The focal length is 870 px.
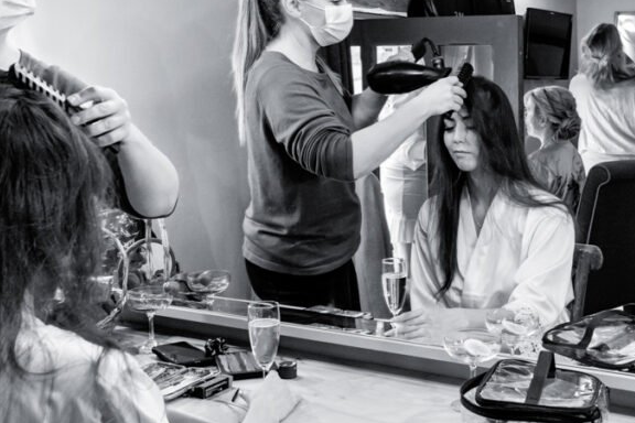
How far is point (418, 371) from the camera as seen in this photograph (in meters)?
1.96

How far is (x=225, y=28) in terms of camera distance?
2071mm

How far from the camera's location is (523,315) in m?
1.80

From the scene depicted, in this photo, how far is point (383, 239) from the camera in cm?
193

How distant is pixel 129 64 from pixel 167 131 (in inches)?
8.6

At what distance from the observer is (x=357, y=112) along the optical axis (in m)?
1.92

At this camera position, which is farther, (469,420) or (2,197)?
(469,420)

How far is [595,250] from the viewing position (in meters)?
1.74

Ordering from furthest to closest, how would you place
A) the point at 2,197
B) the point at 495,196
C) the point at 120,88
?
1. the point at 120,88
2. the point at 495,196
3. the point at 2,197

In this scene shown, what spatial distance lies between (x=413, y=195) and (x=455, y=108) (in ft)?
0.68

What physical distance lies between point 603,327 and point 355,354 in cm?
54

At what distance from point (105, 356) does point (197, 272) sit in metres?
1.11

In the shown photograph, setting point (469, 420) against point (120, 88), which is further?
point (120, 88)

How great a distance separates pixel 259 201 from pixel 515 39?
70 centimetres

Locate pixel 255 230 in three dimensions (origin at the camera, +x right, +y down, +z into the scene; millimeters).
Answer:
(-151, 46, 2097)

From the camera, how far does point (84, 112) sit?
1.55 m

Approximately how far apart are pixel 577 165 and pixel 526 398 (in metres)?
0.49

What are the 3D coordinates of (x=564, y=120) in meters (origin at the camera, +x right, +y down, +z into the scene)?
(0.48, -0.18, 1.72)

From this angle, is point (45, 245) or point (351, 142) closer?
point (45, 245)

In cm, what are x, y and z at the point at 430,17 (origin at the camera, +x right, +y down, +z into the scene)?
(23, -40, 181)

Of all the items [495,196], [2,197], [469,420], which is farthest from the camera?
[495,196]

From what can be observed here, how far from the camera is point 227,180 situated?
2.14 m

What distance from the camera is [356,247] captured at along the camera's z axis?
1.95 metres
